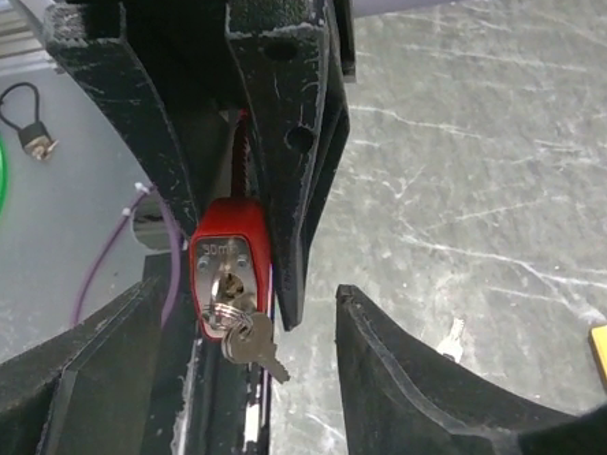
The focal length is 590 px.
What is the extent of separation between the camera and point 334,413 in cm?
48.5

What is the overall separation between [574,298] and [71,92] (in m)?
0.623

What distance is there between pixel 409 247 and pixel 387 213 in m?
0.042

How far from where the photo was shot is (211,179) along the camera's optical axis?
0.613 ft

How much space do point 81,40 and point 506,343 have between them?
43.6 centimetres

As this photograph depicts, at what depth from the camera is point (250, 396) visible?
19.88 inches

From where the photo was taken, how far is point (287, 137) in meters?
0.159

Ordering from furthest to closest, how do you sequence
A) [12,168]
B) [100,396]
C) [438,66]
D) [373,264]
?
[12,168] → [438,66] → [373,264] → [100,396]

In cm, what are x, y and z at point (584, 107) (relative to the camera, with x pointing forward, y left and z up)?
(58.7, -27.0, 11.6)

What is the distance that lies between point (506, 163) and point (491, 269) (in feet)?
0.375

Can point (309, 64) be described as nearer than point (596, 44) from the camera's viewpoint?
Yes

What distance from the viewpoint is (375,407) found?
9.1cm

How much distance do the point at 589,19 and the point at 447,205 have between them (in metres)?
0.273

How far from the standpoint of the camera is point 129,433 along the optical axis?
0.114 metres

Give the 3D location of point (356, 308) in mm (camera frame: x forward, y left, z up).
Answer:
(125, -11, -17)

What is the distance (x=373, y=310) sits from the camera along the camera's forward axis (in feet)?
0.396

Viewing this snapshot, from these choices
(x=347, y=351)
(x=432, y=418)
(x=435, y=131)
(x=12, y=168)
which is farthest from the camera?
(x=12, y=168)

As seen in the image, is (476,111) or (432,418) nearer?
(432,418)

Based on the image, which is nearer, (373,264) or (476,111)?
(373,264)

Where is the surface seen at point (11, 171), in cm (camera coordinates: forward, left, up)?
(69.7, 35.4, 6.8)

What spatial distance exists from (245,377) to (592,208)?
337mm

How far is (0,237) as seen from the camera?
0.647m

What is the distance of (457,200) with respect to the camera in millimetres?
562
